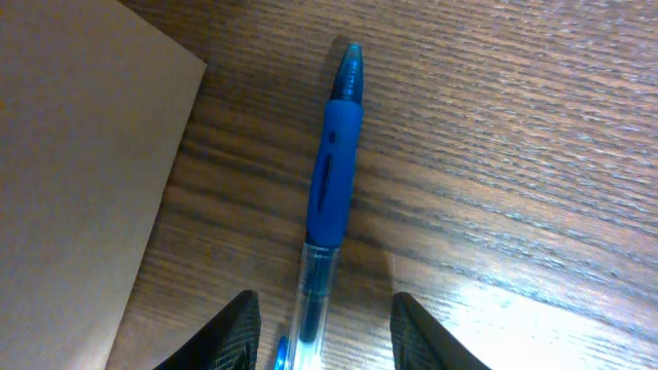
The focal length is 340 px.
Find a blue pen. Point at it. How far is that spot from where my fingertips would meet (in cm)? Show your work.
Where the fingertips would meet: pixel (325, 306), depth ≈ 9.5 cm
Blue pen: pixel (298, 356), depth ≈ 10.1 cm
Ahead = object depth - fingertip depth = 10.1 - 9.5 = 0.6 cm
Right of the fingertips ≈ -0.8 cm
Down from the fingertips ≈ 1.8 cm
Straight-line distance = sqrt(ahead^2 + right^2 + down^2) = sqrt(0.6^2 + (-0.8)^2 + 1.8^2) = 2.1 cm
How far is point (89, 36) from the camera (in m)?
0.062
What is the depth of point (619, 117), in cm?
9.3
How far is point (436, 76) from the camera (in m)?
0.098
